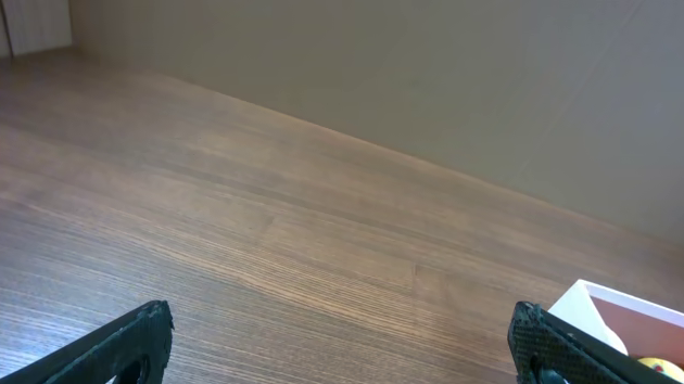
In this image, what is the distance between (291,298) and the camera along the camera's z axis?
304 mm

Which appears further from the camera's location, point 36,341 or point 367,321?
point 367,321

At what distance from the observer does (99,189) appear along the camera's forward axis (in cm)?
34.9

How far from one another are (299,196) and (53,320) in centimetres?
25.6

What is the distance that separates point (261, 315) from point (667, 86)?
0.644 m

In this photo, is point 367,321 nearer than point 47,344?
No

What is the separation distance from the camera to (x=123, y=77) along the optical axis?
568mm

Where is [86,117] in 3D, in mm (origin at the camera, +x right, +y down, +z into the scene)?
(-325, -95, 445)

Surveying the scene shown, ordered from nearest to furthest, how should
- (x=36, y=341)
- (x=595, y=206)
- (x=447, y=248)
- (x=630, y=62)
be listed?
1. (x=36, y=341)
2. (x=447, y=248)
3. (x=630, y=62)
4. (x=595, y=206)

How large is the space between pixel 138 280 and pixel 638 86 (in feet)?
2.262

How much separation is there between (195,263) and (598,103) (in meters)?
0.608

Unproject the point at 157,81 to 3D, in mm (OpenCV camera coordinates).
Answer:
(-311, -186, 593)

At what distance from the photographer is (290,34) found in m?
0.557

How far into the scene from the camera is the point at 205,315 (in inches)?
10.61

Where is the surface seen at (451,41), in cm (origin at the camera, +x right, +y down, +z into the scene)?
(16.4, -22.5, 52.6)

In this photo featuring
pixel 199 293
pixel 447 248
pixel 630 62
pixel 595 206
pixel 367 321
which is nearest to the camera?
pixel 199 293

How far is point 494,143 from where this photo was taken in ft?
1.962

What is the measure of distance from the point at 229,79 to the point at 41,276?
1.436ft

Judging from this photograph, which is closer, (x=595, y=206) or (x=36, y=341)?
(x=36, y=341)

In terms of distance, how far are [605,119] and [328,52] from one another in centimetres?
45.1

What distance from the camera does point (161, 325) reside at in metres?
0.090

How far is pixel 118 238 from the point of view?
1.002ft

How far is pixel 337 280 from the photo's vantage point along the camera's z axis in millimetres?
338
